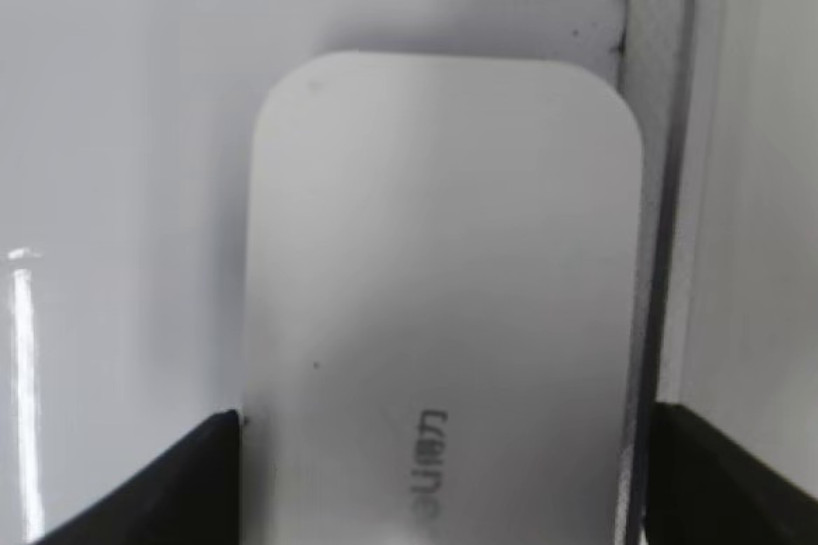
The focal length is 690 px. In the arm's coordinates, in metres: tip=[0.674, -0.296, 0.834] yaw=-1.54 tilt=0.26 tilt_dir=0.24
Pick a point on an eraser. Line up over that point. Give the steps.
Eraser: at (441, 352)
Going straight down, the gripper lands at: (444, 454)
Error right in the image ≈ 0.000 m
Error up in the image ≈ 0.021 m
Image right, in the arm's axes = (cos(yaw), sin(yaw)) = (cos(-1.54), sin(-1.54)) = (0.031, -1.000)
Image up, in the arm's axes = (-sin(yaw), cos(yaw)) = (1.000, 0.031)
Move = error right * image right + error up * image up = 0.000 * (0.031, -1.000) + 0.021 * (1.000, 0.031) = (0.021, 0.001) m
Goal = tip + move = (0.674, -0.296) + (0.021, 0.001) = (0.695, -0.295) m
Distance to move = sqrt(0.021^2 + 0.001^2) = 0.021 m
Lined up before the move (within 0.02 m)? 0.021 >= 0.02, so no
